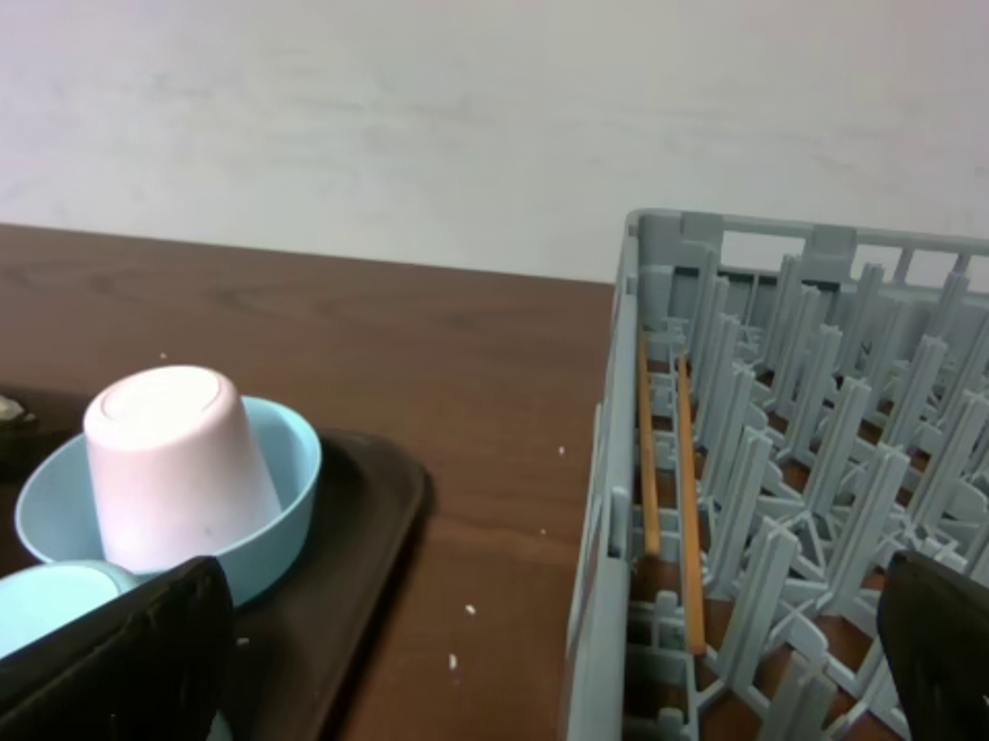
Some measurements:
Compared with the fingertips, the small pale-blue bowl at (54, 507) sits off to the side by twenty centimetres to the left.
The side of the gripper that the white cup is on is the left.
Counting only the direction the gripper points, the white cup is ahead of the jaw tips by fourteen centimetres.
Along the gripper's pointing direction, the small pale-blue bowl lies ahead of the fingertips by fifteen centimetres.
